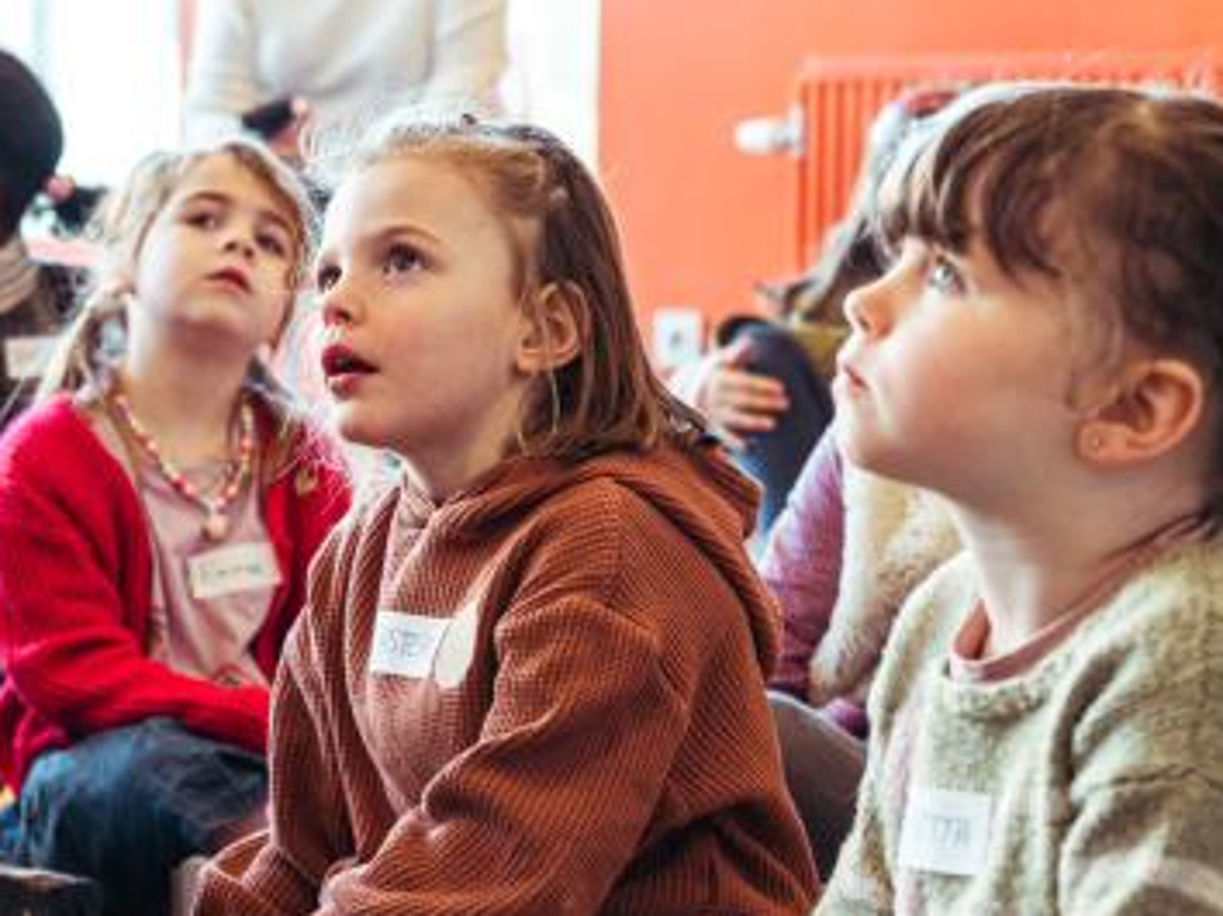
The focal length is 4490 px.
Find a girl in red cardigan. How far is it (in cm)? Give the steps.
Pixel: (153, 537)
Edges: (105, 910), (215, 150)
Apparent span = sqrt((215 - 105)^2 + (910 - 150)^2) = 768 px
True span: about 59.0 cm
Depth = focal length * true span / apparent span = 4490 * 59.0 / 768 = 344.9 cm
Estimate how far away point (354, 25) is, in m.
5.08
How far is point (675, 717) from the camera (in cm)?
260.4
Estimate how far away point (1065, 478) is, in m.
2.21
